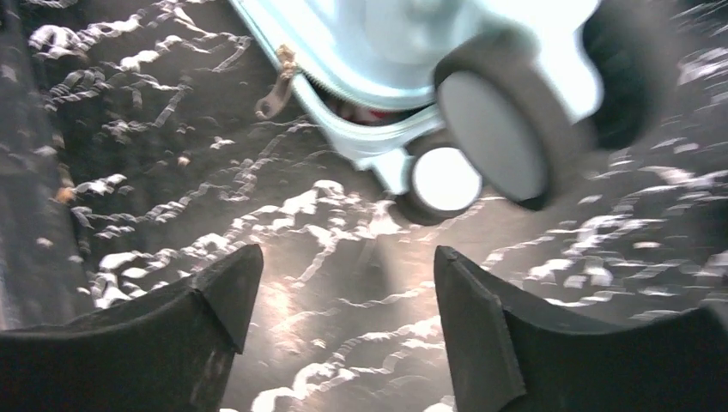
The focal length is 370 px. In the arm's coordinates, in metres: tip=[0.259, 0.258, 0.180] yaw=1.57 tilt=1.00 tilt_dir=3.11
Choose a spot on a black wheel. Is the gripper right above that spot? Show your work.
Black wheel: at (625, 34)
Spot straight below the gripper: (345, 256)
Error right in the picture ≈ 0.070 m
Error up in the picture ≈ 0.053 m
Picture right, in the arm's axes = (cos(yaw), sin(yaw)) = (cos(1.57), sin(1.57)) = (0.001, 1.000)
Picture up, in the arm's axes = (-sin(yaw), cos(yaw)) = (-1.000, 0.001)
Move = error right × picture right + error up × picture up = 0.070 × (0.001, 1.000) + 0.053 × (-1.000, 0.001) = (-0.053, 0.070) m
New position = tip + move = (0.259, 0.258) + (-0.053, 0.070) = (0.206, 0.328) m
Distance to move = √((-0.053)² + 0.070²) = 0.088 m
Lined up (within 0.02 m)? 0.088 ≥ 0.02, so no
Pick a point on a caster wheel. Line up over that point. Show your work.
Caster wheel: at (443, 179)
Spot straight below the gripper: (345, 256)
Error right in the picture ≈ 0.068 m
Error up in the picture ≈ 0.052 m
Picture right, in the arm's axes = (cos(yaw), sin(yaw)) = (cos(1.57), sin(1.57)) = (0.001, 1.000)
Picture up, in the arm's axes = (-sin(yaw), cos(yaw)) = (-1.000, 0.001)
Move = error right × picture right + error up × picture up = 0.068 × (0.001, 1.000) + 0.052 × (-1.000, 0.001) = (-0.052, 0.068) m
New position = tip + move = (0.259, 0.258) + (-0.052, 0.068) = (0.207, 0.326) m
Distance to move = √((-0.052)² + 0.068²) = 0.086 m
Already lined up (within 0.02 m)? 0.086 ≥ 0.02, so no
